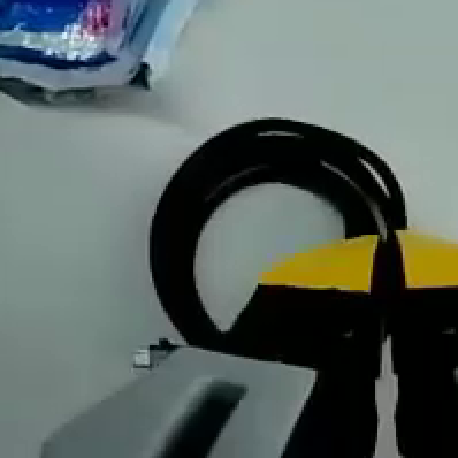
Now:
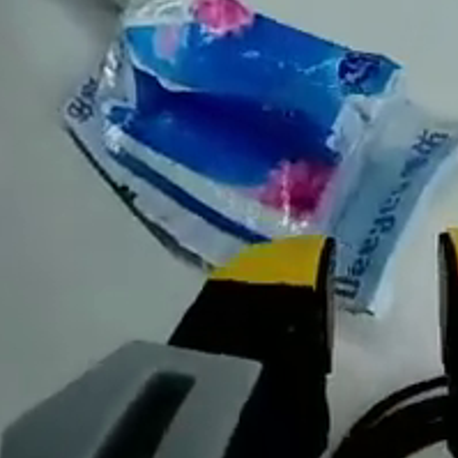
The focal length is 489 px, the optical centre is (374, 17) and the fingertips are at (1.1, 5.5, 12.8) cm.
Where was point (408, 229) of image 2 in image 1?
[173, 7]
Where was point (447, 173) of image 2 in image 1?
out of view
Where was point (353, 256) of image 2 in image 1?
[142, 46]
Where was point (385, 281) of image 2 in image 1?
[157, 49]
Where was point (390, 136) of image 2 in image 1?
out of view
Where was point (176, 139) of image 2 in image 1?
[22, 17]
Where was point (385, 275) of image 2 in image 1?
[155, 43]
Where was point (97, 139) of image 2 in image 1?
out of view
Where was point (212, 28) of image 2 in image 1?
out of view
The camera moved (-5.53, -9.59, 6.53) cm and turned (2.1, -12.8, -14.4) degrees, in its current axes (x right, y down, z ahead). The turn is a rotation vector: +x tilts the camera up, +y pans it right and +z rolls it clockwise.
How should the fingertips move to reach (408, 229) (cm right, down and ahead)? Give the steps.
In image 1: (173, 7)
Lens distortion: too large to triangulate
Depth ≈ 17.5 cm
Right of the camera ≈ 1.3 cm
Down from the camera ≈ 8.1 cm
Offset = (right, down, depth) - fingertips = (1.3, 8.1, 17.5) - (1.1, 5.5, 12.8) = (0.2, 2.6, 4.7) cm
Would closing now pinch that exact spot? no
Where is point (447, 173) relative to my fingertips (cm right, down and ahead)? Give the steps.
In image 1: out of view, so can't triangulate
Depth ≈ 19.9 cm
Right of the camera ≈ 3.1 cm
Down from the camera ≈ 6.7 cm
Offset = (right, down, depth) - fingertips = (3.1, 6.7, 19.9) - (1.1, 5.5, 12.8) = (2.0, 1.2, 7.1) cm
Would closing now pinch that exact spot? no
